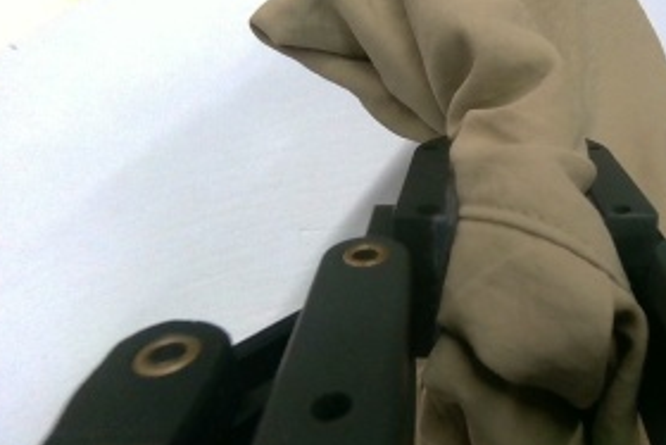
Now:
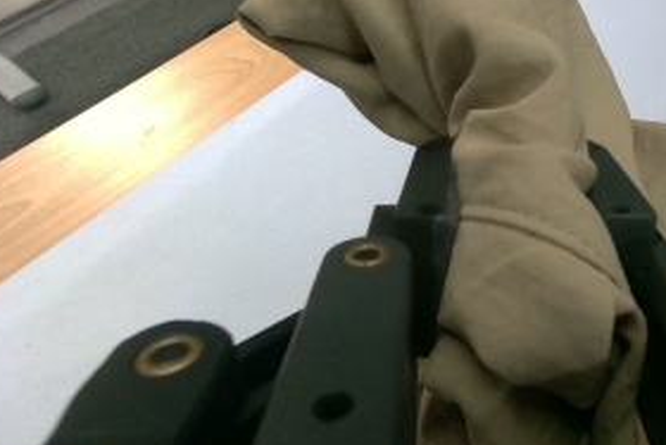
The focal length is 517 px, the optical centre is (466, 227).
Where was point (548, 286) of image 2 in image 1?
moved
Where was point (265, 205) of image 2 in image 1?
[71, 198]
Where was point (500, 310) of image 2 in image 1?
moved
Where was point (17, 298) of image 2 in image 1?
out of view
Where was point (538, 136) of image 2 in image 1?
moved
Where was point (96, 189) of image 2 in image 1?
out of view
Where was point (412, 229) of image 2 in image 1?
on the gripper
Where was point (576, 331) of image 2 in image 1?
moved
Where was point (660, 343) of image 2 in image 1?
on the gripper
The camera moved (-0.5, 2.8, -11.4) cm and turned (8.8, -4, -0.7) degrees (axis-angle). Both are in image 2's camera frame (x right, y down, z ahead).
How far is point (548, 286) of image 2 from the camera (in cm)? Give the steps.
Match in image 1: it moved, so can't triangulate
Estimated depth: about 7.3 cm
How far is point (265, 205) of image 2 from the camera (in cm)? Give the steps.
Match in image 1: (71, 198)
Lens distortion: small
With the camera's turn undone = (71, 198) rotated by (-8.8, 4, 0.7) degrees = (124, 273)
Shift in x = 124 - 265 = -141 px
Pixels from centre = 124 - 466 = -342 px
Depth = (focal length * move right - pixels from centre * move ahead) / shift = (517 * (-0.5) - (-342) * (-11.4)) / (-141) = (-258.5 - 3898.8) / (-141) = -4157.3 / (-141) = 29.5 cm
